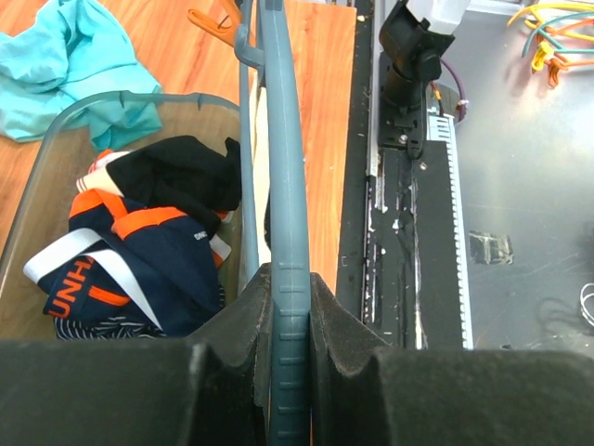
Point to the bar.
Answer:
(288, 186)

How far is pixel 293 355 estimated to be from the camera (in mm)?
102

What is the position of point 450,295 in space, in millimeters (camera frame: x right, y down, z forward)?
(190, 89, 495)

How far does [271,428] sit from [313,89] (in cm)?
60.6

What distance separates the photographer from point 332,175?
56.9 centimetres

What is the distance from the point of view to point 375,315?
481 millimetres

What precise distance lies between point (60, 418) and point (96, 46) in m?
0.691

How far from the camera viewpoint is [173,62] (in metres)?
0.649

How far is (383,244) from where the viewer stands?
52.4 centimetres

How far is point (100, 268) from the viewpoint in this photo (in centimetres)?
37.5

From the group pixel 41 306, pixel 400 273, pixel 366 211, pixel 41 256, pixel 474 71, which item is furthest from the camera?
pixel 474 71

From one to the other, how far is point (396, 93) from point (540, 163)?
0.242 metres

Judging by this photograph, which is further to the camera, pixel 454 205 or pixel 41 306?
pixel 454 205

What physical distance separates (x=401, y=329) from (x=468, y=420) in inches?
18.50

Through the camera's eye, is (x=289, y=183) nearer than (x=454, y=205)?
Yes

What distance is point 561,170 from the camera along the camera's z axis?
596 mm

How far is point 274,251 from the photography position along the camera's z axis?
11.3 centimetres

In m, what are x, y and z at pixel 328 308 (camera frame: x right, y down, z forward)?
(0.008, 0.022, 0.102)
